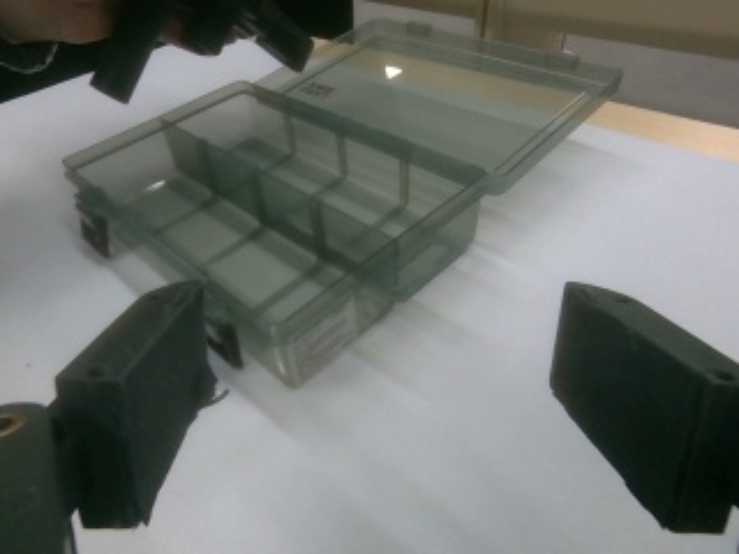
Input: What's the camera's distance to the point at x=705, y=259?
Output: 10.2 inches
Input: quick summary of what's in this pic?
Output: An open, see-through divided plastic case sits on a white surface, with dark gripper fingers in the foreground and more dark gripper-like parts at the top left.
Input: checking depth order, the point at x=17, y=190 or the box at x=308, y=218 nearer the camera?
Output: the box at x=308, y=218
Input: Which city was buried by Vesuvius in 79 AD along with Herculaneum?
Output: Pompeii
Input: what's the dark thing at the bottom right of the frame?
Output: It's a black gripper finger.
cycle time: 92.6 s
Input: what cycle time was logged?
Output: 92.6 s
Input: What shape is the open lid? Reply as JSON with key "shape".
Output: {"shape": "rectangular"}
